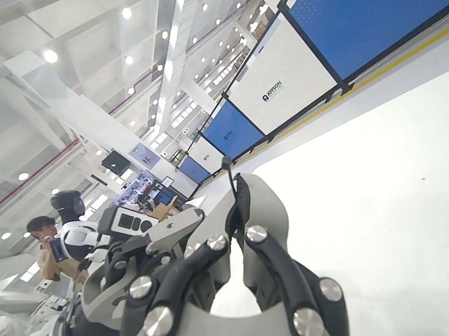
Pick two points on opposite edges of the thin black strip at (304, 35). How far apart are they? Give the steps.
Real span ≈ 105.2 cm
Endpoints: (279, 2), (347, 90)
Apparent span = √((347 - 279)² + (90 - 2)²) = 111 px
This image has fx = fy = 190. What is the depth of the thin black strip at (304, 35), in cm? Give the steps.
Distance = focal length × real span / apparent span = 190 × 105.2 / 111 = 180.1 cm
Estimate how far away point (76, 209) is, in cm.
144.4
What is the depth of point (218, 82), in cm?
596.0
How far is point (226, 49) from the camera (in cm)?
585.3
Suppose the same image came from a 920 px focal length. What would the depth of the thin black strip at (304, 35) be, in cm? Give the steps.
Distance = focal length × real span / apparent span = 920 × 105.2 / 111 = 871.9 cm
